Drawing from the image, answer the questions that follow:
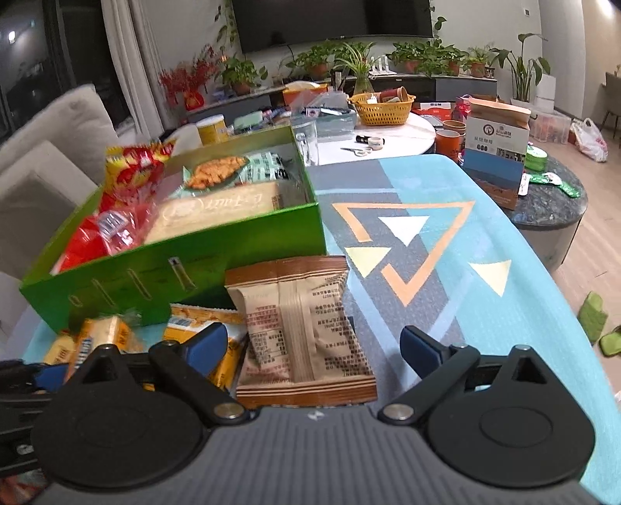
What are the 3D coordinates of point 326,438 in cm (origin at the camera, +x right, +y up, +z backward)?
(0.3, -3.4, -4.7)

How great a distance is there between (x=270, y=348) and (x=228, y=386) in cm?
3.5

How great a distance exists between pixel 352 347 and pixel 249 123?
0.897m

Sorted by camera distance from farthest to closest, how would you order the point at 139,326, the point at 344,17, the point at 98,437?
the point at 344,17
the point at 139,326
the point at 98,437

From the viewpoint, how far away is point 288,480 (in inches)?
1.44

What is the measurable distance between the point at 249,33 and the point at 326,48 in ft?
2.042

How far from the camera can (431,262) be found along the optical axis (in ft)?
0.660

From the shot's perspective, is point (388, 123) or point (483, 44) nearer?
point (388, 123)

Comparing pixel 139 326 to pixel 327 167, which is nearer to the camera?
pixel 139 326

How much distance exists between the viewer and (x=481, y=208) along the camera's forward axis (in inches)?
9.46

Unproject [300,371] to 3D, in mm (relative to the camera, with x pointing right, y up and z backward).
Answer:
(-7, -59, -143)

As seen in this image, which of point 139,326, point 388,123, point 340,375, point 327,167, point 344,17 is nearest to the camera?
point 340,375

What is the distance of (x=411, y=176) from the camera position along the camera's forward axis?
1.006ft

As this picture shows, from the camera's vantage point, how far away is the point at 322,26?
171.2 centimetres

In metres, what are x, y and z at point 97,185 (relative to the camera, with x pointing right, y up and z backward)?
(-0.429, 0.144, -0.442)

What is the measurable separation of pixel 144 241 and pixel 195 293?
6.0 cm

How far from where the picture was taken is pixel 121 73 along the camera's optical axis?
1.427 metres

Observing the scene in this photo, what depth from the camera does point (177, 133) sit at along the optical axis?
78.1 cm

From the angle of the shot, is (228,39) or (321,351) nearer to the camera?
(321,351)

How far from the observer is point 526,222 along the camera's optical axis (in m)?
0.492

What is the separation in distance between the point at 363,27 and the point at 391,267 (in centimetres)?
239.8

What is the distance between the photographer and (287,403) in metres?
0.137

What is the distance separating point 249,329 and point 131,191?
20.4 cm
